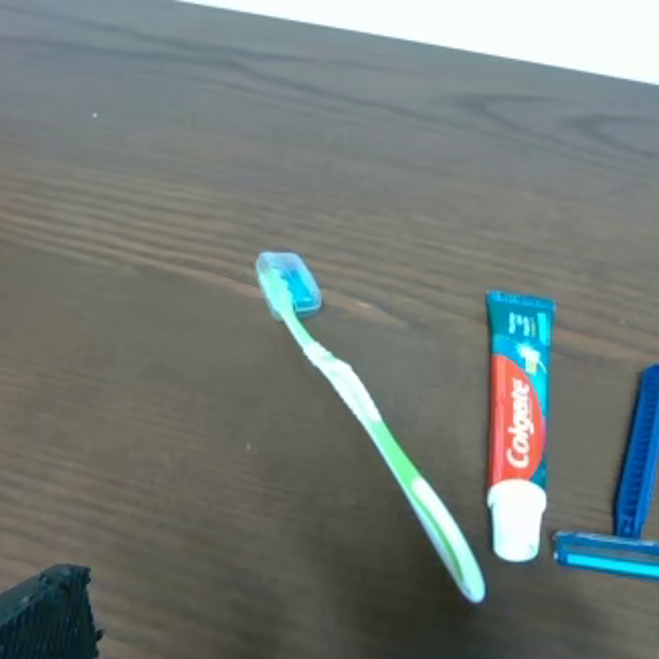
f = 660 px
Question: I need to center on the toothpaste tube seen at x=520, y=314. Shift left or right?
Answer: From what I can see, right.

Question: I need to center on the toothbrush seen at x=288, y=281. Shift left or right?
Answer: From what I can see, left.

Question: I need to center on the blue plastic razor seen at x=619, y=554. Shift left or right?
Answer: From what I can see, right.

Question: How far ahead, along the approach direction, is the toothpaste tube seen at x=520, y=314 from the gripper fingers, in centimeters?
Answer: Estimated 22.5 cm.

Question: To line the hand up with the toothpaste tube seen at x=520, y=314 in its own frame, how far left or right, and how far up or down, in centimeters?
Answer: It's 6.2 cm right and 4.5 cm down in the gripper's frame.

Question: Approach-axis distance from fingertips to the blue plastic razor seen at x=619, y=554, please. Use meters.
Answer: 0.116 m forward.

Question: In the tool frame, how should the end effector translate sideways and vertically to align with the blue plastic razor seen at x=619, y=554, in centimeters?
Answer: It's 8.4 cm right and 9.7 cm down.

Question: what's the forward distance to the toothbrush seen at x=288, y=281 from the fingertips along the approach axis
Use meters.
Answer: Roughly 0.232 m.

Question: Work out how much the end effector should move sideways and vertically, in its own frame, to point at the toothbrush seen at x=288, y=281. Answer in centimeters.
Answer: The sideways and vertical offset from the gripper's axis to the toothbrush seen at x=288, y=281 is 5.0 cm left and 3.2 cm down.

